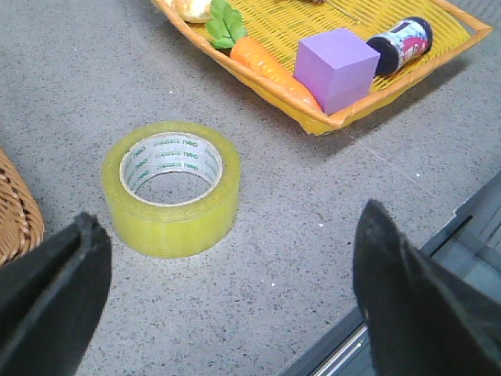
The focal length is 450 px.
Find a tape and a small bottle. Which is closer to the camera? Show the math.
Tape: at (183, 228), depth: about 33.3 cm
Small bottle: at (403, 43), depth: about 50.5 cm
Depths: 33.3 < 50.5
Closer: tape
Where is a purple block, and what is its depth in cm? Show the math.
Pixel: (336, 63)
Edge pixels: (308, 88), (364, 41)
Span in the image = sqrt((364 - 308)^2 + (88 - 41)^2) = 73 px
True span: about 7.5 cm
Distance from the camera = focal length * true span / span in the image = 450 * 7.5 / 73 = 46.2 cm
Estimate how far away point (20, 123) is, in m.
0.458
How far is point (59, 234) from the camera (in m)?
0.093
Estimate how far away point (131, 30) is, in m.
0.592
